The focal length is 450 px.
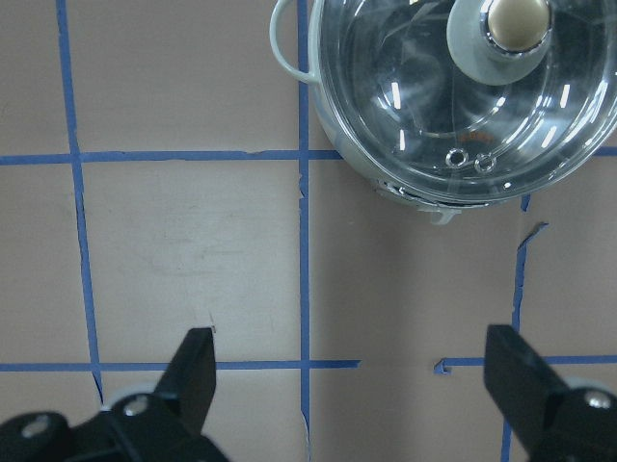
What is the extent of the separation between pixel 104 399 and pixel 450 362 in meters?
0.397

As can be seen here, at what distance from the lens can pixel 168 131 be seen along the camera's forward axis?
1.521 feet

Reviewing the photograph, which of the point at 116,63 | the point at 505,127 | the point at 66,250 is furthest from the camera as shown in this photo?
the point at 66,250

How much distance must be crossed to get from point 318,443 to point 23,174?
1.439 feet

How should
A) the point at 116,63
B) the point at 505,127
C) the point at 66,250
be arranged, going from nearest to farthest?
the point at 505,127 < the point at 116,63 < the point at 66,250

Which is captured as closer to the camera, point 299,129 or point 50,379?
point 299,129

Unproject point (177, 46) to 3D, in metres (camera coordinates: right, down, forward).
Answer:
(-0.138, -0.183, 0.450)

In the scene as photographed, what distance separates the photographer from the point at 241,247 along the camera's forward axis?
0.486 m

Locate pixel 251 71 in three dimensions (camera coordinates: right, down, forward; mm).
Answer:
(-66, -159, 455)

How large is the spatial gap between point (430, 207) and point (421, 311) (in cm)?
17.1

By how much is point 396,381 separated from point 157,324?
276 mm

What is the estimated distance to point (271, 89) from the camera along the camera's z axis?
1.503 feet

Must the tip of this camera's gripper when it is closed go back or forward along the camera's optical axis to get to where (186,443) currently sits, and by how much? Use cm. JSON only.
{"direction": "back", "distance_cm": 7.8}

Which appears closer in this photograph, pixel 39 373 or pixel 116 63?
pixel 116 63

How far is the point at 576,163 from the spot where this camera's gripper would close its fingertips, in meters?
0.268

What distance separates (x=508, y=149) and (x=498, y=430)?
0.345m

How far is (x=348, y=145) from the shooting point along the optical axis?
358 mm

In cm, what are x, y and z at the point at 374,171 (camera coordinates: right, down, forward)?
(4.6, -4.6, 35.5)

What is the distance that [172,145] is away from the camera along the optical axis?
46.6cm

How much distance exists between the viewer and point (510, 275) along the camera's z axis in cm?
49.4

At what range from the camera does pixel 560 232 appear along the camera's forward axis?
0.487 metres

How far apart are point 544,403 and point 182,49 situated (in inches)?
17.69

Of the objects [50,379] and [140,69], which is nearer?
[140,69]

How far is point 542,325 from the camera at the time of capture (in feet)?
1.657

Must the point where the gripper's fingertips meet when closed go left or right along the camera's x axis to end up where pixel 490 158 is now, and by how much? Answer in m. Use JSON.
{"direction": "right", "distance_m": 0.124}

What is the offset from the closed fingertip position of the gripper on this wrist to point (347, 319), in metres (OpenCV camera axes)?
(0.023, 0.061, 0.341)

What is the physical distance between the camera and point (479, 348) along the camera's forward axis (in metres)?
0.508
